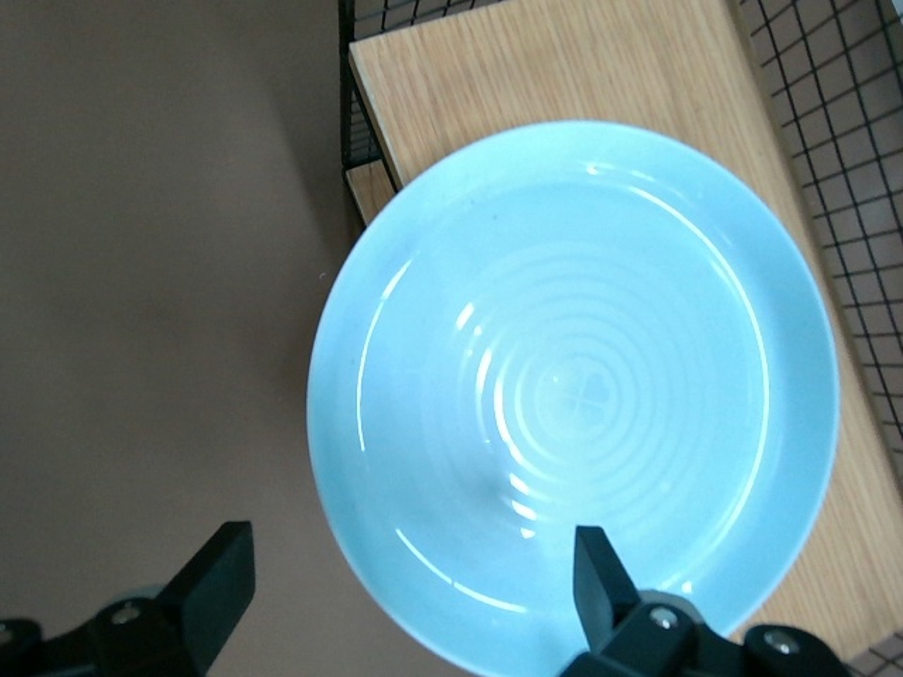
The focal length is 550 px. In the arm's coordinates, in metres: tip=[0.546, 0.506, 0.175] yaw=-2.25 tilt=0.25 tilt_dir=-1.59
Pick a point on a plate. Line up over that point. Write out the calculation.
Plate: at (574, 332)
Where the gripper would land: (415, 532)
Offset right in the image ~ 0.054 m
Offset up in the image ~ 0.063 m
Image right, in the arm's axes = (cos(yaw), sin(yaw)) = (cos(-2.25), sin(-2.25)) = (-0.628, -0.778)
Image up, in the arm's axes = (-sin(yaw), cos(yaw)) = (0.778, -0.628)
Move = offset right * image right + offset up * image up = 0.054 * (-0.628, -0.778) + 0.063 * (0.778, -0.628) = (0.015, -0.082) m
Goal = tip + move = (0.546, 0.506) + (0.015, -0.082) = (0.561, 0.424) m
Length of the move = sqrt(0.015**2 + (-0.082)**2) = 0.083 m
Lined up before moving (within 0.02 m)? 0.083 >= 0.02, so no
